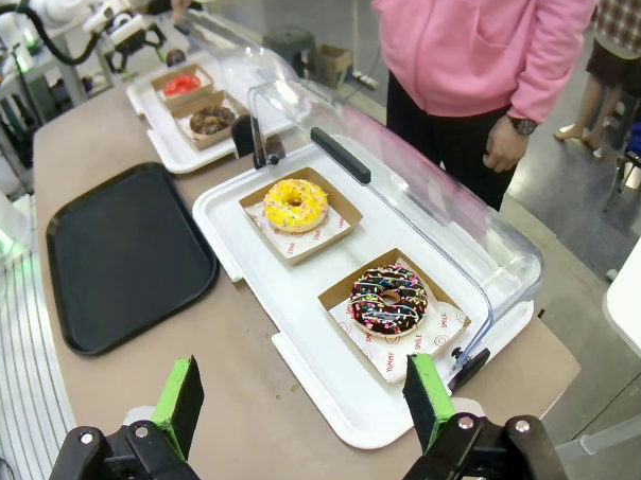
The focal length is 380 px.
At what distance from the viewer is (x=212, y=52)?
1.880 ft

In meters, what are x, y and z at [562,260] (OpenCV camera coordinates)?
(1.066, 0.087, 1.456)

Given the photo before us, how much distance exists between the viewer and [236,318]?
47.7 cm

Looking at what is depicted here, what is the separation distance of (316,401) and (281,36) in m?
2.488

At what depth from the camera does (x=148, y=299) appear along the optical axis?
50.2 cm

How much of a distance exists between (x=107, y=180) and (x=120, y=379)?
0.402 m

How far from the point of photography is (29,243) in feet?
2.489

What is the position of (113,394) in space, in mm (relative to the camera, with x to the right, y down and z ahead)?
(-268, 198, 416)

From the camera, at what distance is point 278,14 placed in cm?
242.1

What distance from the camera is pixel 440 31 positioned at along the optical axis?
0.564 meters

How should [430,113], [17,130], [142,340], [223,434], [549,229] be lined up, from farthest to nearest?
[17,130], [549,229], [430,113], [142,340], [223,434]

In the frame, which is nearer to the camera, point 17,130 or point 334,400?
point 334,400

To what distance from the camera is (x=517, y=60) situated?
21.00 inches

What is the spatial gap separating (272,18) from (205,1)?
4.129 feet

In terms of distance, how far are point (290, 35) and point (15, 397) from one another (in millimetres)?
2486

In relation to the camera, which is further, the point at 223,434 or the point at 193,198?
the point at 193,198

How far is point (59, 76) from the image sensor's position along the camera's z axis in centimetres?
277.9

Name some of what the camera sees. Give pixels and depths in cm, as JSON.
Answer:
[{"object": "yellow donut", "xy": [296, 203], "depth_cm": 55.5}]
